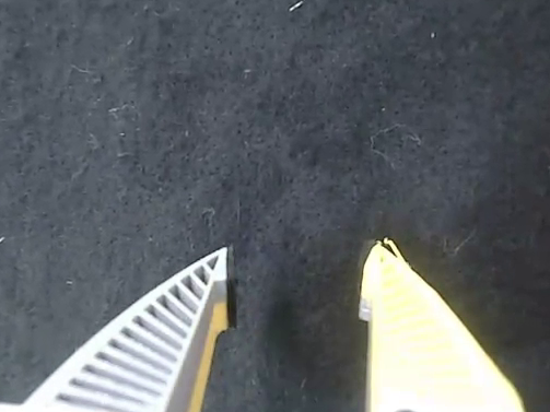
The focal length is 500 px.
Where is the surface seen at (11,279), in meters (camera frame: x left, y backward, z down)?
(0.081, -0.152, 0.023)

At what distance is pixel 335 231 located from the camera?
13.8 centimetres

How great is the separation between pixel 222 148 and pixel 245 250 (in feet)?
0.101

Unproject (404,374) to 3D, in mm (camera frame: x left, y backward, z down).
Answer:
(-22, -89, 29)

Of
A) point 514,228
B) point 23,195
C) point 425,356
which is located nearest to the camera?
point 425,356

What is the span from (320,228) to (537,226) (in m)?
0.055

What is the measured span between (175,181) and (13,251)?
0.184 feet

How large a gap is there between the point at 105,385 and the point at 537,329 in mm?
103

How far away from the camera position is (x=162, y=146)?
0.487ft

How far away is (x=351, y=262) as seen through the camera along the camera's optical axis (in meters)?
0.136

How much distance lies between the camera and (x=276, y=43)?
147 millimetres

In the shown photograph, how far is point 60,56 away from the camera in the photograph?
0.158 meters

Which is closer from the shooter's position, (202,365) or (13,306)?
(202,365)

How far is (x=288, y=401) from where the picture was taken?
0.443ft

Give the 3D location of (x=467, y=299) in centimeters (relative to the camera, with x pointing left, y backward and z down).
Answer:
(-4.9, -13.1, 2.4)

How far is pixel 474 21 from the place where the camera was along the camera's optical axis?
0.138 metres

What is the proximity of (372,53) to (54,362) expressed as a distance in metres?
0.129

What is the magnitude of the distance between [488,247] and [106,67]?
124 millimetres

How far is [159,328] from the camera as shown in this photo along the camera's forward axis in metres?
0.099

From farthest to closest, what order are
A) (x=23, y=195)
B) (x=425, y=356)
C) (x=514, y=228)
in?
(x=23, y=195) > (x=514, y=228) > (x=425, y=356)

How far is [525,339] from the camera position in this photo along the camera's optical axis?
12.8 centimetres

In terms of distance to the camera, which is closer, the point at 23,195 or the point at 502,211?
the point at 502,211

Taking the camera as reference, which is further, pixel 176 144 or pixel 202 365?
pixel 176 144
